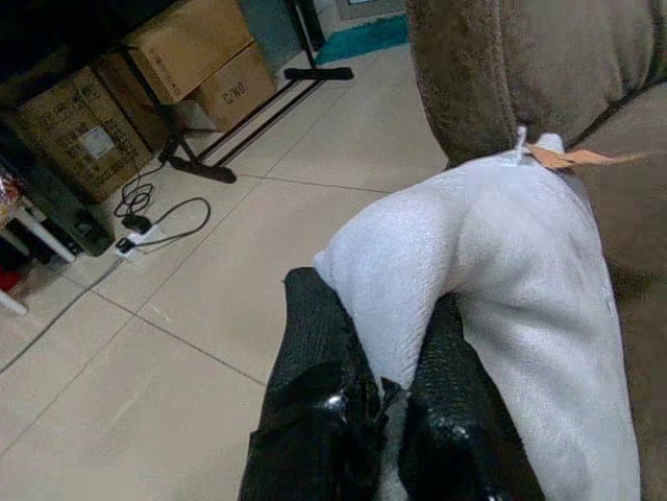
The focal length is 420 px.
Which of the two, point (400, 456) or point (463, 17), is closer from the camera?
point (400, 456)

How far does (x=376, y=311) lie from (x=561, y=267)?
0.067 metres

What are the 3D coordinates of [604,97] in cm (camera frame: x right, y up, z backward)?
(27.7, 15.4, -43.0)

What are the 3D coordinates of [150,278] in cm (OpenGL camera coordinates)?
(-50.0, -8.4, -113.9)

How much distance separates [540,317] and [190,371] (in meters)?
0.882

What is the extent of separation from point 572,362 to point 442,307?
0.051 meters

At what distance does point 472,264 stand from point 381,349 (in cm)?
3.0

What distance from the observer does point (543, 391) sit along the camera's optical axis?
3.72 inches

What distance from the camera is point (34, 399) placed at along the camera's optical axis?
0.972 metres

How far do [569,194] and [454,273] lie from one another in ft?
0.345

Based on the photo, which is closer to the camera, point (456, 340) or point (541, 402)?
point (456, 340)

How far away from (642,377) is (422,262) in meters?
0.240

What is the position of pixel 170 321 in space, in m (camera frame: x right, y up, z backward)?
(-0.389, -0.176, -0.991)

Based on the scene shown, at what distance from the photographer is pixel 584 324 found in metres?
0.103

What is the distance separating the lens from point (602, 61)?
40.4 centimetres

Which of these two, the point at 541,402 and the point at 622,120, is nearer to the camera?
the point at 541,402

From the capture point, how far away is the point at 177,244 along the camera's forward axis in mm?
1204

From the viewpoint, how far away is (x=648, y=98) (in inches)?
16.38

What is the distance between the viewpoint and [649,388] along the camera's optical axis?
8.99 inches

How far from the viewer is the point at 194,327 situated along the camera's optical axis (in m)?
0.952

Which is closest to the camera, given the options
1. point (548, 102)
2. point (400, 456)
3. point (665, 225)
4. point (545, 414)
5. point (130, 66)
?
point (400, 456)

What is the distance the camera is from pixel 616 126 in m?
0.394

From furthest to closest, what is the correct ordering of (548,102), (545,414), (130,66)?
(130,66) > (548,102) > (545,414)
